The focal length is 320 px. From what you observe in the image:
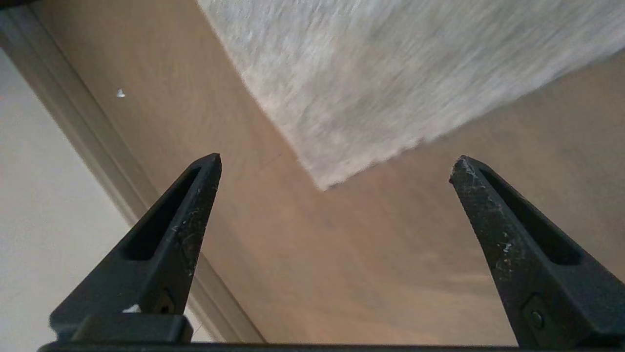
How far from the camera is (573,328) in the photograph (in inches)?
2.47

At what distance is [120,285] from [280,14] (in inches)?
9.45

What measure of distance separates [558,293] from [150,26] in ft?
1.501

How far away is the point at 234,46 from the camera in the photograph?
0.301m

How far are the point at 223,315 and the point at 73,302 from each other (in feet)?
2.077

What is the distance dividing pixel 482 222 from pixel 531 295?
0.027m

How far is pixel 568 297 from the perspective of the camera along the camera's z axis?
64 mm

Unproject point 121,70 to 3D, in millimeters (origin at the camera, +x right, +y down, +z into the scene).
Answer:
(-310, -173, 500)

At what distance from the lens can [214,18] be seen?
302 mm

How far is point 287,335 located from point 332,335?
0.487ft

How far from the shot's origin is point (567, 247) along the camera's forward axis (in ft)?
0.248

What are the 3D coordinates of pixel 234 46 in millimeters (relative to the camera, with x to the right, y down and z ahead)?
(-77, -126, 301)

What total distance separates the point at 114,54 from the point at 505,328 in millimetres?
613

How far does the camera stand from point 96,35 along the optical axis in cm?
50.5

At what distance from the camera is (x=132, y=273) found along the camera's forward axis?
6.9 centimetres

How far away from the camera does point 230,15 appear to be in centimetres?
28.6

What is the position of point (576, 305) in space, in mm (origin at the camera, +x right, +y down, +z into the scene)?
(53, 26, 62)

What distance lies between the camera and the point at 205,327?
0.611 m
